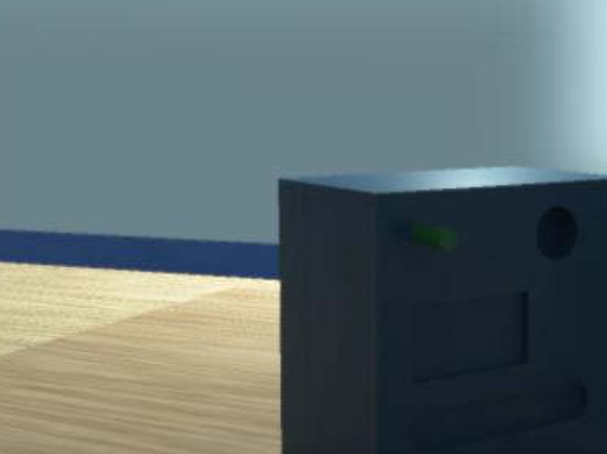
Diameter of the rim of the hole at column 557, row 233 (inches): 0.7
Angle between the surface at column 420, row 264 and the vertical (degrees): 0
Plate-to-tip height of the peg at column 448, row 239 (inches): 0.6
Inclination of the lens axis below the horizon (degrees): 7
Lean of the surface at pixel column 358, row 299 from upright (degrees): 0
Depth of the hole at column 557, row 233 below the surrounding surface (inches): 0.4
